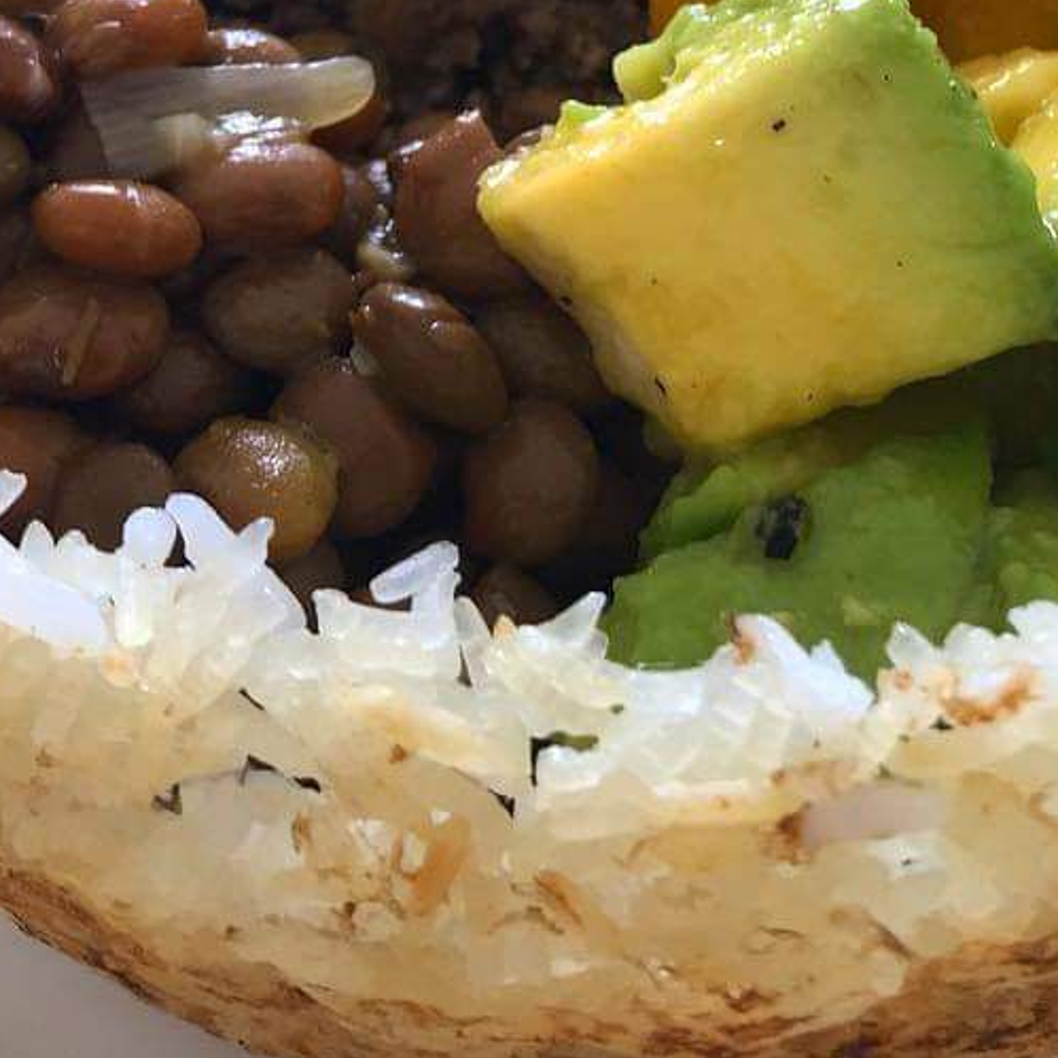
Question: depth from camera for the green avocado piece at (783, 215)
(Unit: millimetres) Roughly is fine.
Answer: about 207 millimetres

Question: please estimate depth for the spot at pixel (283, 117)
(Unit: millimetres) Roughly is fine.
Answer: about 235 millimetres

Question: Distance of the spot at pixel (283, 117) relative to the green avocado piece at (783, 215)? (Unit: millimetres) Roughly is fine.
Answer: about 44 millimetres

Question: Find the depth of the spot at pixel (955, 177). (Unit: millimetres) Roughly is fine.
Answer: about 207 millimetres

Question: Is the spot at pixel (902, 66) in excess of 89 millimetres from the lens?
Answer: yes

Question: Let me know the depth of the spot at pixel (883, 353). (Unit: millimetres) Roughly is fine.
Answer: about 207 millimetres

